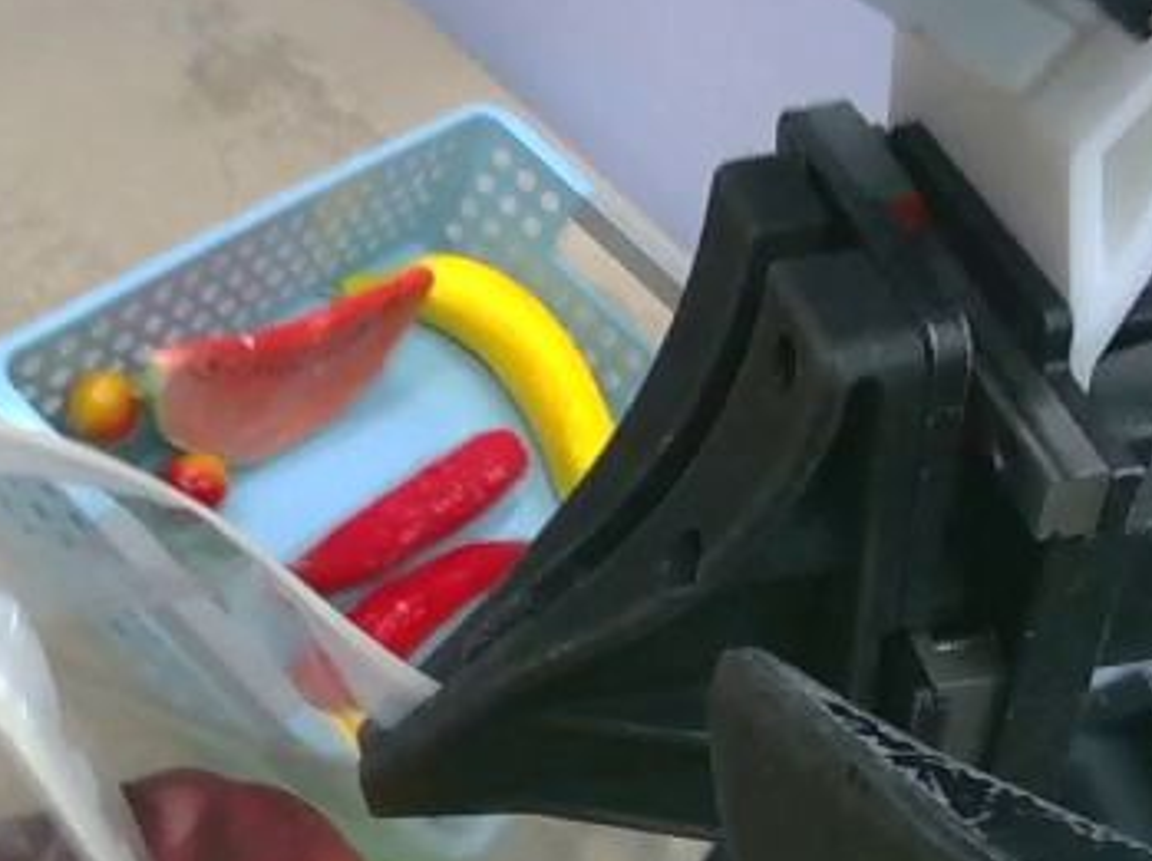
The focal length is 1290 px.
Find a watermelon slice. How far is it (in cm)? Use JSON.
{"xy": [239, 397], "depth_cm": 46.9}
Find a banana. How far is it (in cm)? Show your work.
Pixel: (473, 305)
Endpoints: (495, 374), (559, 323)
Size in pixels = √((559 − 495)² + (374 − 323)²) = 82 px
Actual size ≈ 3.6 cm
Distance from the camera = focal length × actual size / size in pixels = 1290 × 3.6 / 82 = 56.6 cm
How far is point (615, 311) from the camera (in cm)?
57.5
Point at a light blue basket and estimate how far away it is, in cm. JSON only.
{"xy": [473, 183], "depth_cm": 58.7}
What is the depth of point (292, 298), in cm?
55.1
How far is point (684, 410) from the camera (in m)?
0.18
